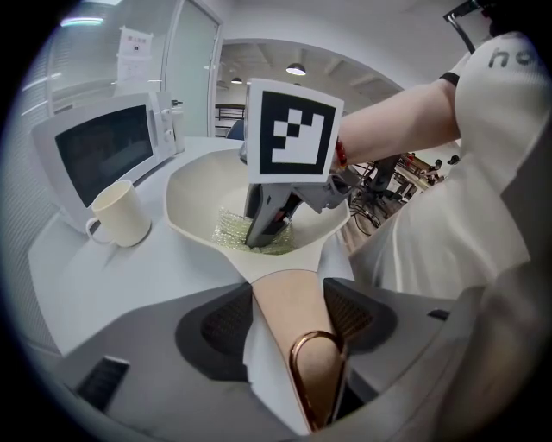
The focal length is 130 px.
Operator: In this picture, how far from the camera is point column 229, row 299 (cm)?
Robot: Approximately 6.4 cm.
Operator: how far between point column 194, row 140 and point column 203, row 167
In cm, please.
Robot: The distance is about 58.3 cm.
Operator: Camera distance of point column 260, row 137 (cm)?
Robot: 7.1 cm, roughly.
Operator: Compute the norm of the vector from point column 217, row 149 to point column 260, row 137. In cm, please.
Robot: Approximately 59.5 cm.
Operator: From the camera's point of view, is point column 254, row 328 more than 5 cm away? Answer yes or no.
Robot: yes
